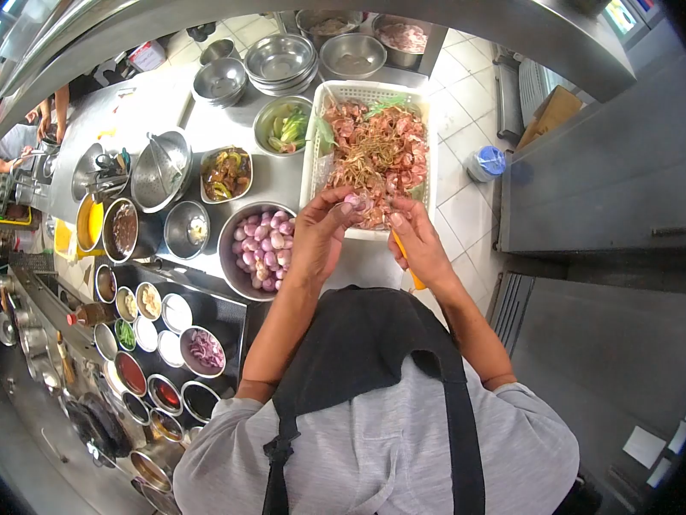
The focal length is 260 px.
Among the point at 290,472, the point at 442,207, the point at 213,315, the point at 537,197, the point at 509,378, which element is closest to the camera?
the point at 290,472

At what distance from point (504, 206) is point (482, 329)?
1.18m

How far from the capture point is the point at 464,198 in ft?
4.74

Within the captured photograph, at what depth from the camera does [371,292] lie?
444mm

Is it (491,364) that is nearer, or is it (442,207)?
(491,364)

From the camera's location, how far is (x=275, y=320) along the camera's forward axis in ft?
1.29

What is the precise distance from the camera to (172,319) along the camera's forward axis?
0.65 metres

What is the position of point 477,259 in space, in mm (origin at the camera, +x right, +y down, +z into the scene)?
(798, 22, 1426)

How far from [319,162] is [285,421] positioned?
1.515 ft

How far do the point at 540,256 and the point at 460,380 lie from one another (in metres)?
1.16

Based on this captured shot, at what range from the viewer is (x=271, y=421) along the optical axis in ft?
0.77

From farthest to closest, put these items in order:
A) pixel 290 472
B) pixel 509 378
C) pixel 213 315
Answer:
1. pixel 213 315
2. pixel 509 378
3. pixel 290 472

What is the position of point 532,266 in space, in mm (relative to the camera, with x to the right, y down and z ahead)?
(966, 57, 1083)

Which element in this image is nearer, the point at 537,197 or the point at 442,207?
the point at 537,197

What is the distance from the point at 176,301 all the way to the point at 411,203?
0.68m

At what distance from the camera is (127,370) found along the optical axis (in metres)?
0.66

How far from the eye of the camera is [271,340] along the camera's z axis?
395 millimetres

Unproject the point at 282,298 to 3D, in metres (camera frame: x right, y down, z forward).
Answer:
(-0.090, 0.062, 0.385)

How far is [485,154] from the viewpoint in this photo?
1.18 metres

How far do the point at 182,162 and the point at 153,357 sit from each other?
676mm

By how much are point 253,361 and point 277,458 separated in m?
0.24

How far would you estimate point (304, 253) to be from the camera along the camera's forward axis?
0.37 m

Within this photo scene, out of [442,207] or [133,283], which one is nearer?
[133,283]
